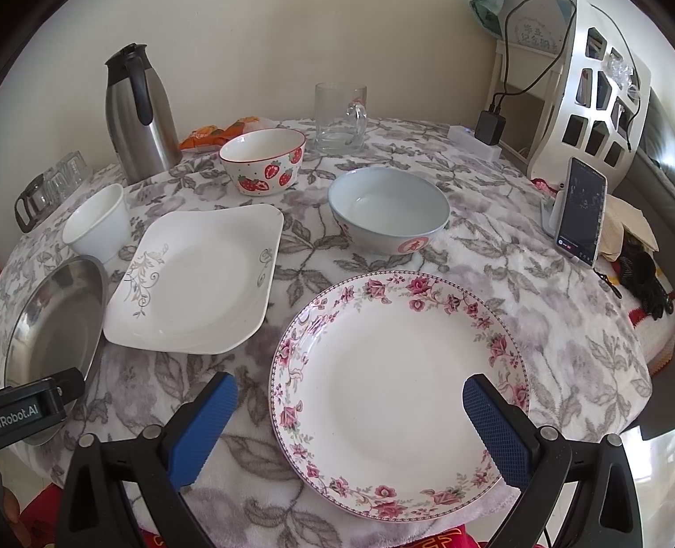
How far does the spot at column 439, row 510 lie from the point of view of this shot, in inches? 4.0
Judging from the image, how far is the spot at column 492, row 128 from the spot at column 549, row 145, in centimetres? 11.7
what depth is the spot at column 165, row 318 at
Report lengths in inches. 8.2
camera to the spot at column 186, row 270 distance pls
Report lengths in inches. 9.6
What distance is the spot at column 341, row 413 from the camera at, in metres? 0.164
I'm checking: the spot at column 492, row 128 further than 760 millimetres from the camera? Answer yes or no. no
